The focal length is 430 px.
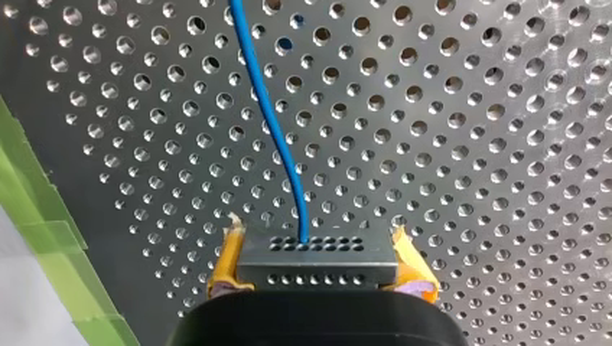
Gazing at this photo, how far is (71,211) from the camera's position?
0.28 m

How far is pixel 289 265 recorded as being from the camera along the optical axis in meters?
0.11

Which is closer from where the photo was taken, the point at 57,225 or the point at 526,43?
the point at 526,43

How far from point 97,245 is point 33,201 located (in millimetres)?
49

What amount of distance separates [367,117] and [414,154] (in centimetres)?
3.6

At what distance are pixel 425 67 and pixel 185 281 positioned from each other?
0.708ft

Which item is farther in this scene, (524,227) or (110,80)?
(524,227)

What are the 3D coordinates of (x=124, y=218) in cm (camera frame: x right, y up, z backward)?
(-12.0, -2.2, -28.6)

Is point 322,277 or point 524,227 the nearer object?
point 322,277

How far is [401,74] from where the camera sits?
0.23m

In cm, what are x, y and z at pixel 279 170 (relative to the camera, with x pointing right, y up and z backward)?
(-1.7, 0.9, -26.0)

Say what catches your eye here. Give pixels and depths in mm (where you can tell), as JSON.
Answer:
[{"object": "metal connector", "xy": [318, 263], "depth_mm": 111}, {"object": "blue cable", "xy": [279, 136]}]

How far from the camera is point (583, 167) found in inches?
9.73

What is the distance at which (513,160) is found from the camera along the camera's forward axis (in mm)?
249

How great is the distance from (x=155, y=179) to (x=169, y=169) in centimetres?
1.5

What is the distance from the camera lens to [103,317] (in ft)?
1.11

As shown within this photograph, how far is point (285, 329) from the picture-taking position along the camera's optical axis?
0.07 m

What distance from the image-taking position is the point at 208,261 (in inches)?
11.83
